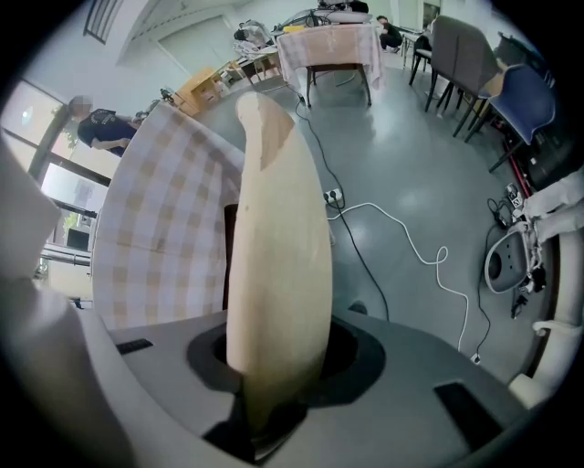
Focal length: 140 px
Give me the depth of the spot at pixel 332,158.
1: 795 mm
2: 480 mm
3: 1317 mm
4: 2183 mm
1
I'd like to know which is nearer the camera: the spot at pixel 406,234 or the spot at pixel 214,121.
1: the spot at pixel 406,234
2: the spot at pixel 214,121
1
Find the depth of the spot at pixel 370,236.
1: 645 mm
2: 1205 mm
1
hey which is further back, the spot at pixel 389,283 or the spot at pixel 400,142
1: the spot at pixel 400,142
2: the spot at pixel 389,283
1
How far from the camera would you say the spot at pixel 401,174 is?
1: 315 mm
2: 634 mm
2
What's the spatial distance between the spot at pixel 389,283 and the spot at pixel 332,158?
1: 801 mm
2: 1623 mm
1
